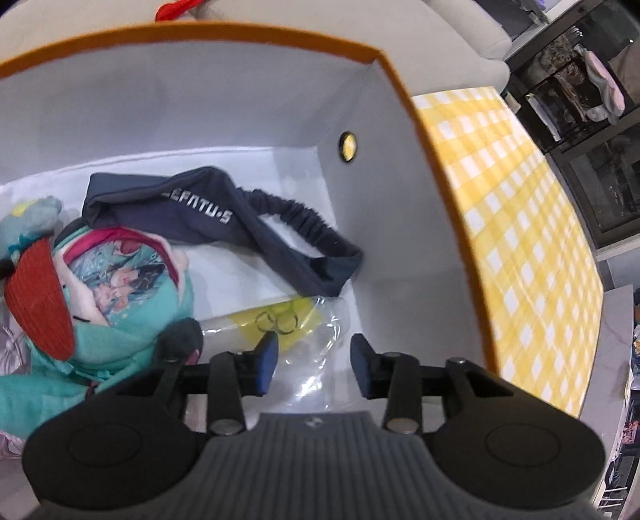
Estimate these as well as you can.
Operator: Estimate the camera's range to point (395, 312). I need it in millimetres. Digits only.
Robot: 181
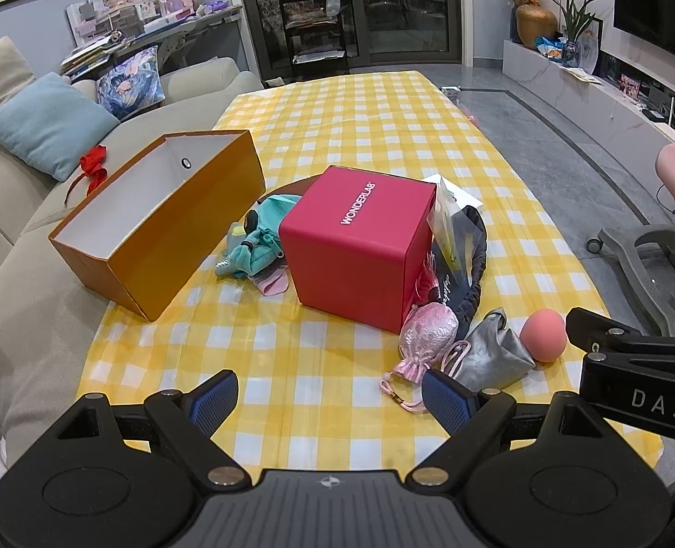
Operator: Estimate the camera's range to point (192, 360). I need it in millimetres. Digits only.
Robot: 357
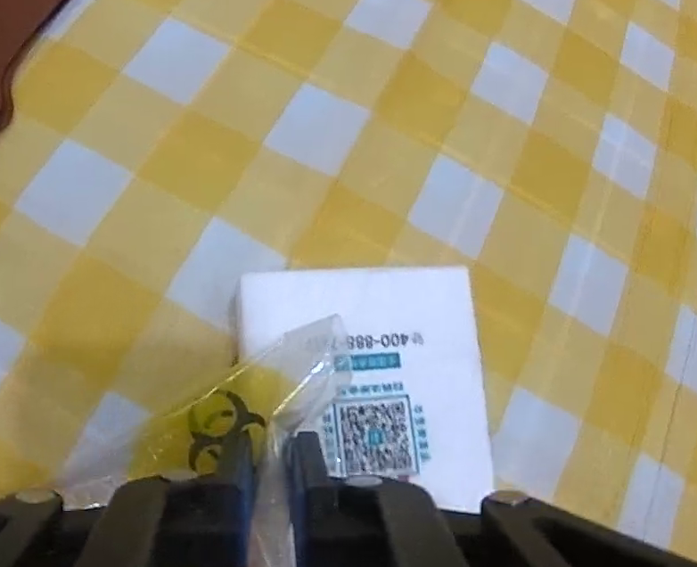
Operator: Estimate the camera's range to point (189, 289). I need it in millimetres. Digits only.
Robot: 198
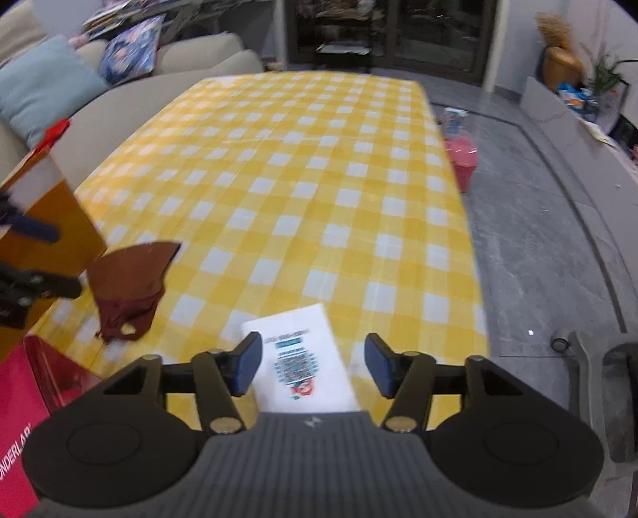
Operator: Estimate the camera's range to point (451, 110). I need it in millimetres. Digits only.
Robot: 791
